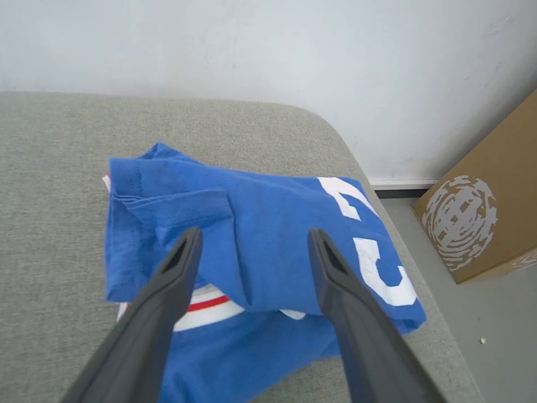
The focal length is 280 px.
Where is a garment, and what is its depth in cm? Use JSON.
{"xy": [245, 235], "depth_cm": 18.2}
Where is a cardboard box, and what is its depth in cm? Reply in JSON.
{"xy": [524, 196], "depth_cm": 51.8}
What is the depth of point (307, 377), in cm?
17.5
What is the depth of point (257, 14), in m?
0.375
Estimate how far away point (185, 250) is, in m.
0.093
